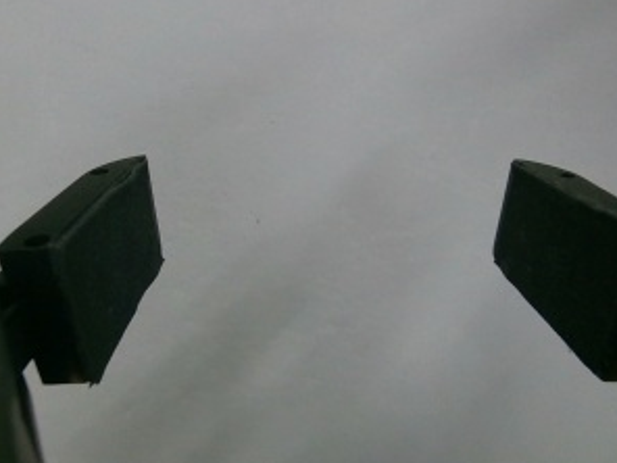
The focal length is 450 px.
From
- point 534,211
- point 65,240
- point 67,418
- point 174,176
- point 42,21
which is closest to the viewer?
point 65,240

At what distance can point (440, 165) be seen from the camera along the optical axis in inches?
6.84

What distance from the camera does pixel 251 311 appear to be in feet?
0.494

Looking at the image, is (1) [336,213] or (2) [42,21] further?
(2) [42,21]

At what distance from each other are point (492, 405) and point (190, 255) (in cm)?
11.0

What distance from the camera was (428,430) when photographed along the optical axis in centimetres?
13.9

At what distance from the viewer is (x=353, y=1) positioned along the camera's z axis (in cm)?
20.1

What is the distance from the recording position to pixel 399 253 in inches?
6.30

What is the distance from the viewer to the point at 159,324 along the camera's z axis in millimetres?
148

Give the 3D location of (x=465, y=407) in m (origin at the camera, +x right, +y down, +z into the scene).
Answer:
(0.049, 0.055, 0.142)

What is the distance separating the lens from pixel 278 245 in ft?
0.523

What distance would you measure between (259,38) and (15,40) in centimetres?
10.2

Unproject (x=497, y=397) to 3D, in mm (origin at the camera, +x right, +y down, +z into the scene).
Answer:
(60, 52, 144)

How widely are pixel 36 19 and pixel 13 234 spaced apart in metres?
0.166

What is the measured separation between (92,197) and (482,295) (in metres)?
0.127

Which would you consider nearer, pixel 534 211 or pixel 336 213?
pixel 534 211

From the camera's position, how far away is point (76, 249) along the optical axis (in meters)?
0.072

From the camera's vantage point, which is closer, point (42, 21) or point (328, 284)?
point (328, 284)

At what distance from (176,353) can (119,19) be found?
0.472ft

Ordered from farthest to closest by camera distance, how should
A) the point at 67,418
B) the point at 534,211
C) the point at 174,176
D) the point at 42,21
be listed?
the point at 42,21 > the point at 174,176 > the point at 67,418 > the point at 534,211

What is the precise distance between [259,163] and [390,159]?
5.0cm

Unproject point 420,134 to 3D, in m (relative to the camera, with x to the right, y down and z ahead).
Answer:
(0.044, -0.038, 0.178)

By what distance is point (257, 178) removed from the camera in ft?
0.553
